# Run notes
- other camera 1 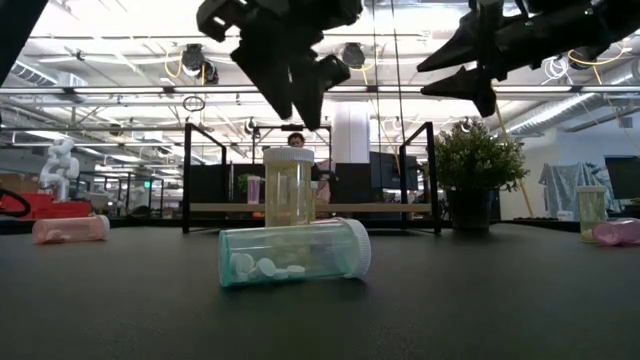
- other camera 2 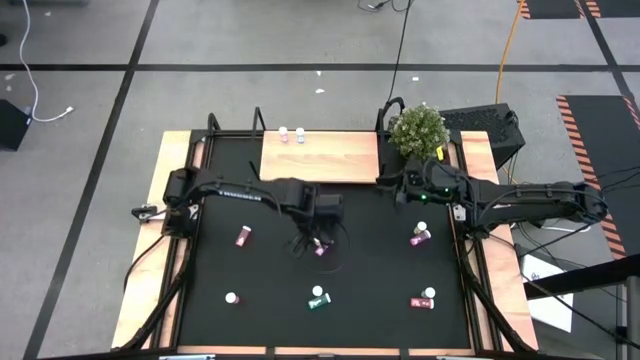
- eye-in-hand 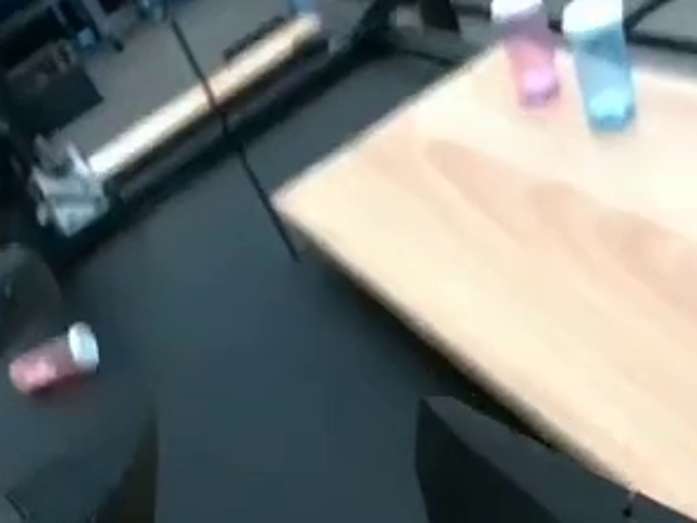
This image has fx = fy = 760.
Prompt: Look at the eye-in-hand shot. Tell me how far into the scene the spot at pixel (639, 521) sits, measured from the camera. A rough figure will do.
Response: about 7 centimetres

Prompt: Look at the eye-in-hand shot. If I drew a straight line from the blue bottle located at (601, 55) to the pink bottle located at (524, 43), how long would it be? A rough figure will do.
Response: about 6 centimetres

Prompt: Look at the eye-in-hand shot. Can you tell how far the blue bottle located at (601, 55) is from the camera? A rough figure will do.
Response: about 41 centimetres

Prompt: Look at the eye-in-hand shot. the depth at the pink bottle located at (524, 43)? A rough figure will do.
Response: about 45 centimetres

